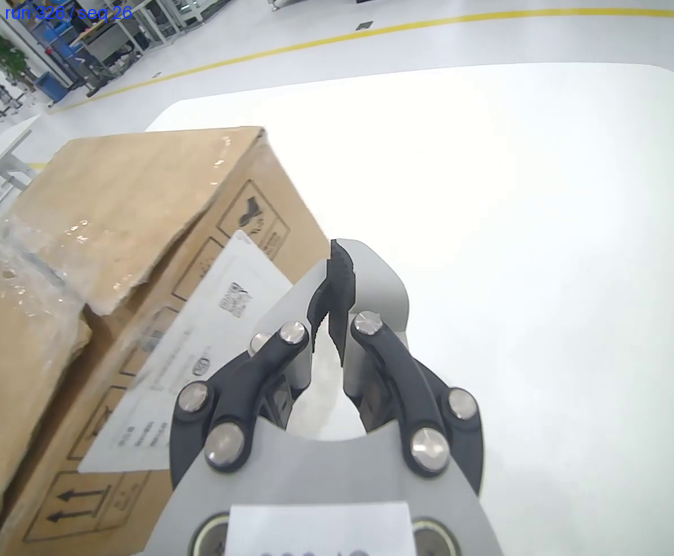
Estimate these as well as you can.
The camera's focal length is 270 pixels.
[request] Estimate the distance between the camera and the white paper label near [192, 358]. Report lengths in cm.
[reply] 14.7
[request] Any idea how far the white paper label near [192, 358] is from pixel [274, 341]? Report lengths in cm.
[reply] 9.0
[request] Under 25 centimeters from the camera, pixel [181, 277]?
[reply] yes
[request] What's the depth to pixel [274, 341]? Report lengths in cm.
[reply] 8.3
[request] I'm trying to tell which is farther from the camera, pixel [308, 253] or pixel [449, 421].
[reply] pixel [308, 253]
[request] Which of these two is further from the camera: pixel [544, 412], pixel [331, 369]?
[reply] pixel [331, 369]
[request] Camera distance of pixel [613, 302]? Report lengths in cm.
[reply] 19.1
